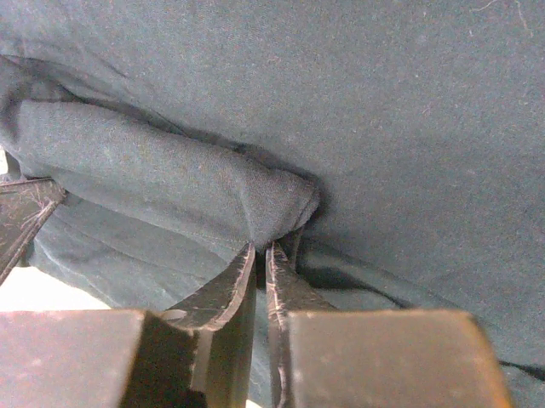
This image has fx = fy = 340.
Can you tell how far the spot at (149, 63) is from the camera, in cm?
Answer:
16.8 centimetres
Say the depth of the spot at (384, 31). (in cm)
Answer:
10.8 centimetres
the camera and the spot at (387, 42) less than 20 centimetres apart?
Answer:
yes
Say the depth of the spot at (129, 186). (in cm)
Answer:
17.1 centimetres
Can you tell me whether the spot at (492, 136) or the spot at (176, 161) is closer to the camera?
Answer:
the spot at (492, 136)
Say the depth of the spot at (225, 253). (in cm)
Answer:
16.9 centimetres
